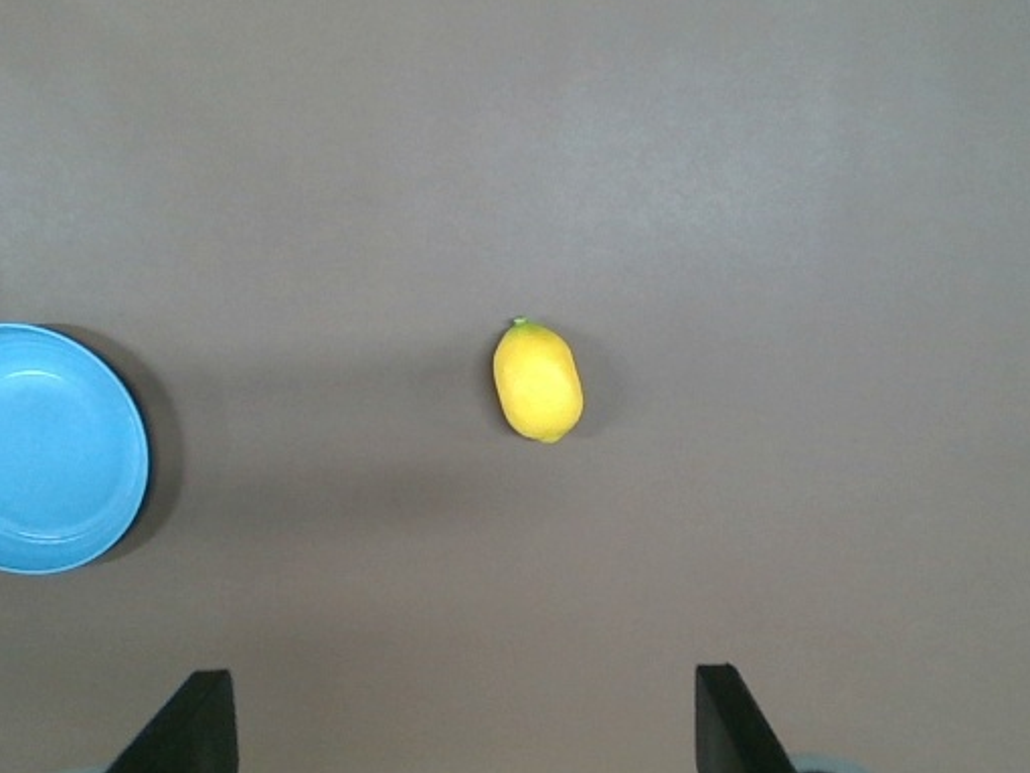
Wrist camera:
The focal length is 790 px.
**Question:** Along its longest axis, how long is the lemon, in m? Return JSON.
**Answer:** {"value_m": 0.092}

**Question:** The lemon: how wide, in m? Return JSON.
**Answer:** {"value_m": 0.059}

**Question:** Could you tell me how far apart the blue plate @ (x=19, y=446) and the lemon @ (x=539, y=381) really are, in m? Return JSON.
**Answer:** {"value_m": 0.421}

**Question:** Estimate the camera's range to the blue plate. Answer in m. Return JSON.
**Answer:** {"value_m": 0.617}

